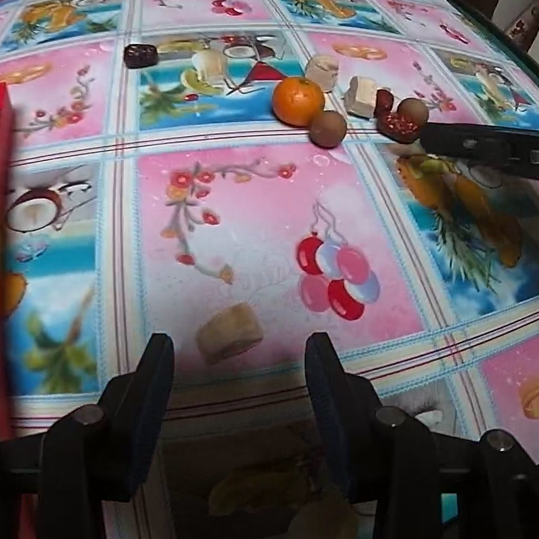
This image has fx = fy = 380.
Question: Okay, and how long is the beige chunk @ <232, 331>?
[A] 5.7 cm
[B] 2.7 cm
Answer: [B] 2.7 cm

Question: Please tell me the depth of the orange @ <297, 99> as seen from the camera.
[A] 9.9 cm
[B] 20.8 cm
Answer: [B] 20.8 cm

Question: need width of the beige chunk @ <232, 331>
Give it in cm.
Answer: 1.9 cm

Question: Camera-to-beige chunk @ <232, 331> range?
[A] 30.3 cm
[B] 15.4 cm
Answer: [B] 15.4 cm

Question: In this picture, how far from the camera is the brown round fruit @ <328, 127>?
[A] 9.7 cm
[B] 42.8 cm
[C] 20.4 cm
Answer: [C] 20.4 cm

